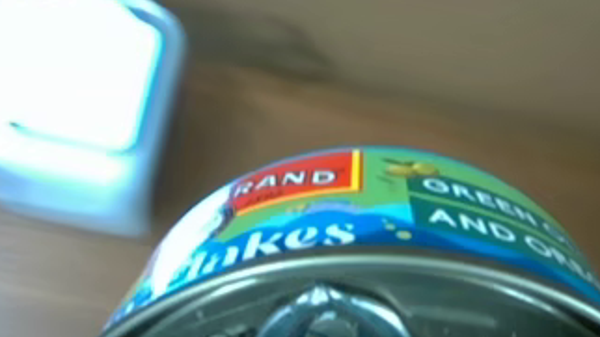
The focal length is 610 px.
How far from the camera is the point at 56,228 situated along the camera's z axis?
38.2cm

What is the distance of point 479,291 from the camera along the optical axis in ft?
0.213

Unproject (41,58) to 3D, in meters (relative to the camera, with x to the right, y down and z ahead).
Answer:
(-0.137, -0.060, 0.343)

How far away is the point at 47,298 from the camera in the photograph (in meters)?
0.363

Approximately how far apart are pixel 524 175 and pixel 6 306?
0.344m

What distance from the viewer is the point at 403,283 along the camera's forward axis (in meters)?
0.065

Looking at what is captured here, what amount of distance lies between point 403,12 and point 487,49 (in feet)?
0.197

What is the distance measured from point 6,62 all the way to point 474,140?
0.304m

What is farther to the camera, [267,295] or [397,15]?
[397,15]

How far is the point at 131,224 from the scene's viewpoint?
1.204 ft

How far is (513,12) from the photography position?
341mm

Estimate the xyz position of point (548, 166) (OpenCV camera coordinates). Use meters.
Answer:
(0.187, -0.001, 0.434)

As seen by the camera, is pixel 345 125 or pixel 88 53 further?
pixel 345 125

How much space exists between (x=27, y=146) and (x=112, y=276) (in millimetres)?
90

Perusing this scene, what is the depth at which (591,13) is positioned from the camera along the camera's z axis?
0.328 m

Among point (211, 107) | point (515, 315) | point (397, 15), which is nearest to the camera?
point (515, 315)

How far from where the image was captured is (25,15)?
0.346 metres

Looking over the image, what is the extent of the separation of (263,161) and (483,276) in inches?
13.95

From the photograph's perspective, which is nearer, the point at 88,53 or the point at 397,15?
the point at 88,53

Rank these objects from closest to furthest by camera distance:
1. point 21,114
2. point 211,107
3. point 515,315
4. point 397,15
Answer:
1. point 515,315
2. point 21,114
3. point 397,15
4. point 211,107

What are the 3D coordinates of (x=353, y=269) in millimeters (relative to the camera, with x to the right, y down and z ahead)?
(6, 11, 64)

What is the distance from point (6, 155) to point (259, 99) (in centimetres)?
16.6

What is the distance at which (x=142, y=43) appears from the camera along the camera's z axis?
0.345 m
